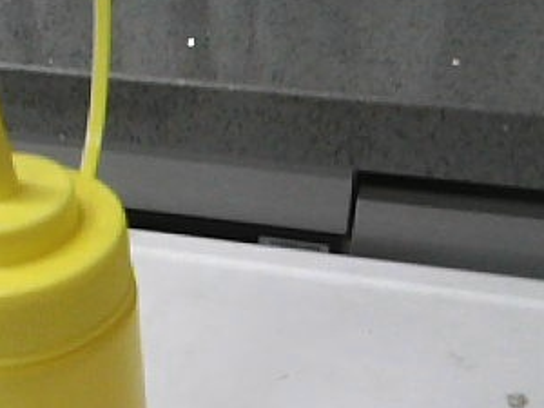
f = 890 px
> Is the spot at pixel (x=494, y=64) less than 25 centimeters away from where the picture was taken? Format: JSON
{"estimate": false}
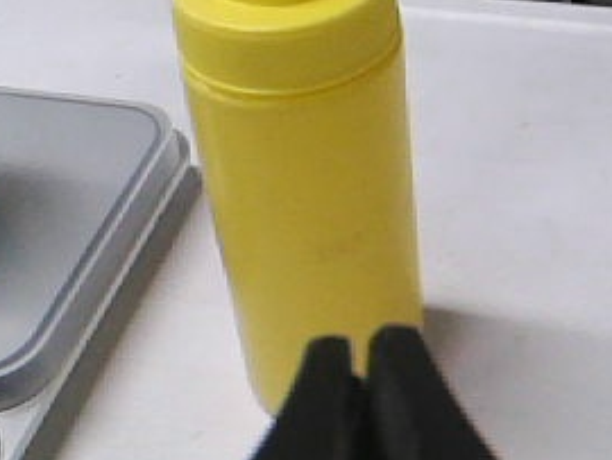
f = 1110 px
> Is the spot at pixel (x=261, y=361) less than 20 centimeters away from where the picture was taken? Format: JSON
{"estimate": false}
